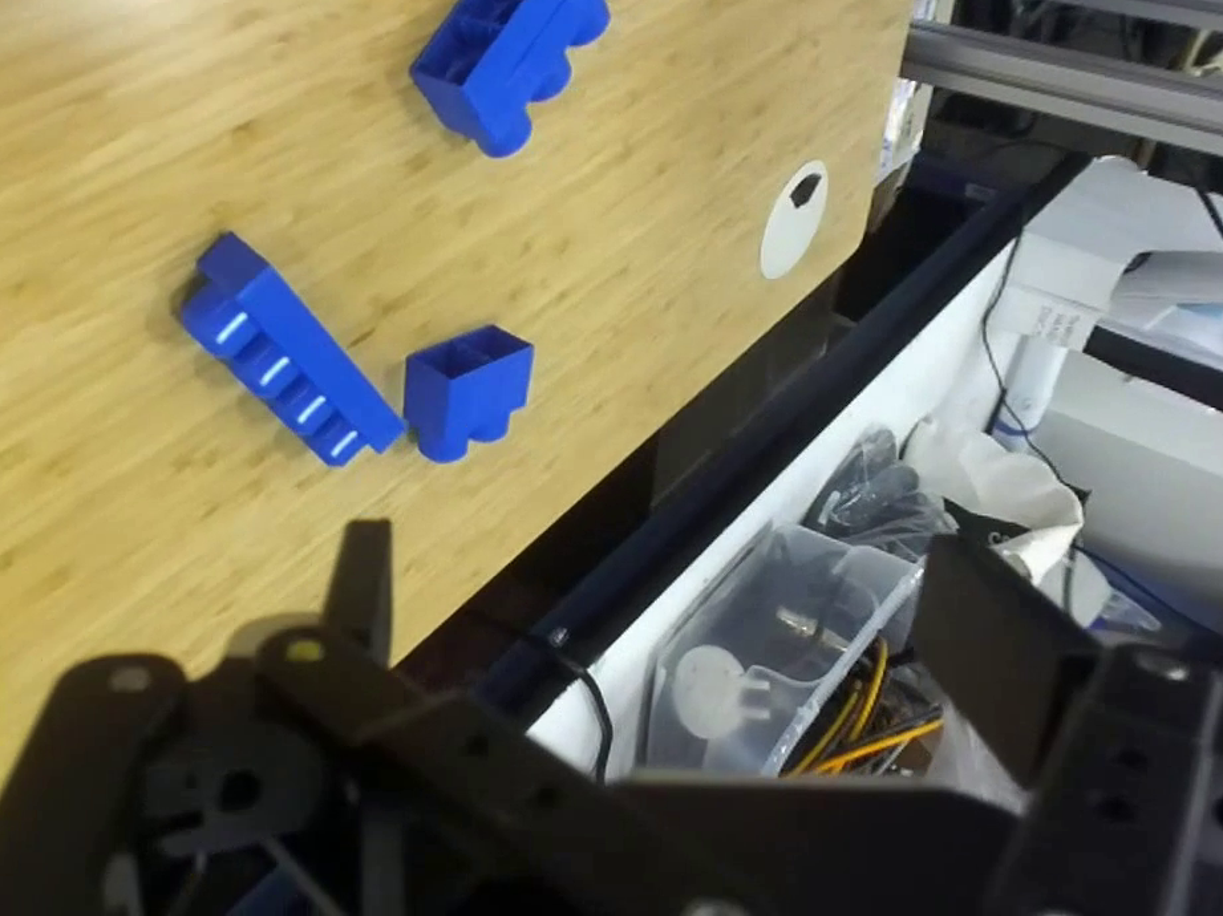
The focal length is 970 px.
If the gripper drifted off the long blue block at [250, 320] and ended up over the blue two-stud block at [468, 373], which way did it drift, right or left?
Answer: right
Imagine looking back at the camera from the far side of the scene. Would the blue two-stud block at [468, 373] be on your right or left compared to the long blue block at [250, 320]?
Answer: left
